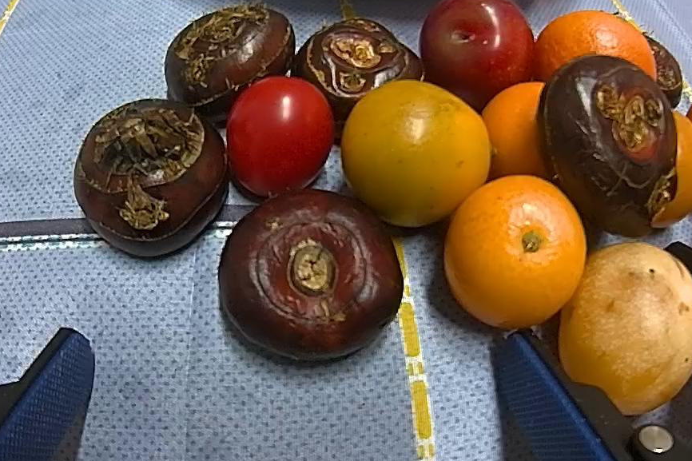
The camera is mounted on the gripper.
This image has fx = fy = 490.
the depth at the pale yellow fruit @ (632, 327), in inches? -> Close to 3.4 in.
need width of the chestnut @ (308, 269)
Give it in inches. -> It's about 1.5 in across.
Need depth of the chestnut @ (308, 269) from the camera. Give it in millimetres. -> About 104 mm from the camera.
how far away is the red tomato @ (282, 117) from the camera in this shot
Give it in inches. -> The depth is 4.7 in.
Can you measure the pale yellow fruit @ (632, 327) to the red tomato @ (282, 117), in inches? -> Approximately 3.8 in.
